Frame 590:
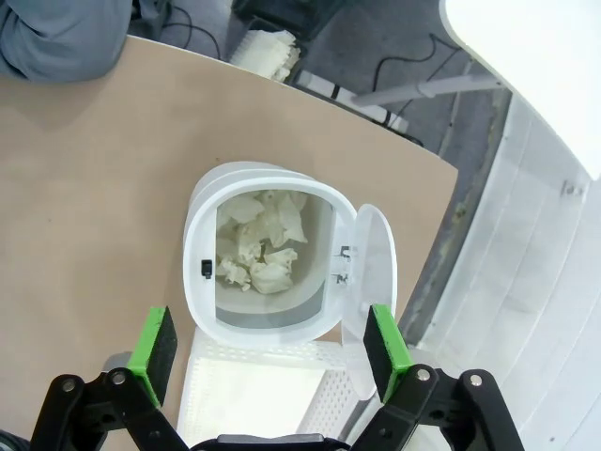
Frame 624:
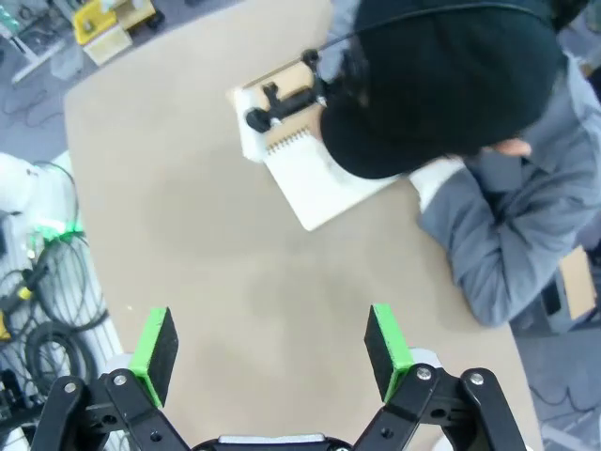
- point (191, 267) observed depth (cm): 50.4
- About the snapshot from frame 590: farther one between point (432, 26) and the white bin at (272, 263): point (432, 26)
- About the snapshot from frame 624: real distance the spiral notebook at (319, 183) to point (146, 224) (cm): 28.6
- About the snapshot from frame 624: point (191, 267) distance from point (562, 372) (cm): 177.6
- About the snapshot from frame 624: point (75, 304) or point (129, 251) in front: point (129, 251)
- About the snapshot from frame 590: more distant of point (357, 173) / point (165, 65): point (357, 173)
